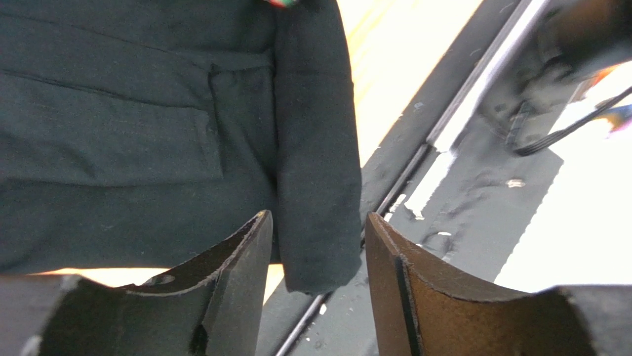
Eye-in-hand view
Tell me the distance between the black base rail seen at <475, 193> and the spot at pixel <497, 203>. Report lengths in cm. Format: JSON
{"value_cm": 2.4}

How far is the t-shirt seen at <148, 149> from me, looking through this camera (cm)? Format: JSON
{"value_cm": 20.7}

Depth reading at the black base rail seen at <475, 193> (cm)? Format: JSON
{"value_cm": 27.3}

Please estimate how far the spot at pixel <254, 73> lies from the t-shirt seen at <148, 149>. Report lengths in cm. Format: JSON
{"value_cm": 8.7}

From the camera, how far is the spot at pixel <254, 73> (cm)? Format: JSON
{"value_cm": 22.7}

How far does the camera sit from the spot at pixel <497, 203> (cm)? Format: JSON
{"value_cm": 27.6}

